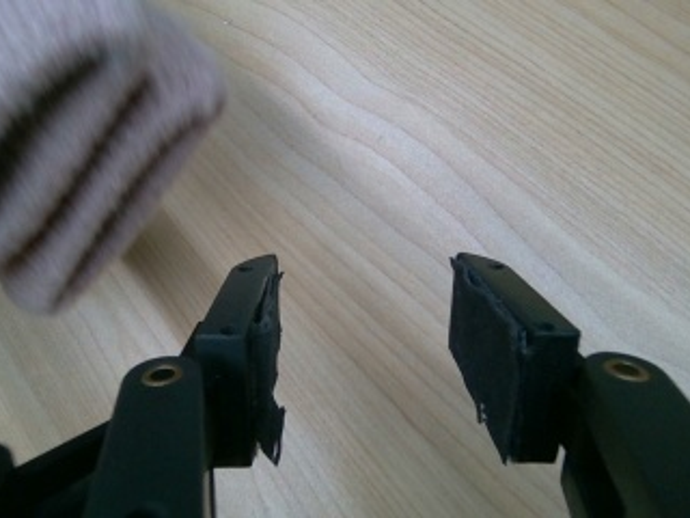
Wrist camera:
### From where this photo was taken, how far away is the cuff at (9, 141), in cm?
about 10 centimeters

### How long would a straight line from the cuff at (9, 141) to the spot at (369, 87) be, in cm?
about 13 centimeters

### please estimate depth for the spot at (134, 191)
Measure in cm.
about 13 centimeters

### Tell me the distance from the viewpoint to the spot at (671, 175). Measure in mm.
about 169 millimeters

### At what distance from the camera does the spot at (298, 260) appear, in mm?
about 170 millimeters

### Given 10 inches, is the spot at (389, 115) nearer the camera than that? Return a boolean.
true

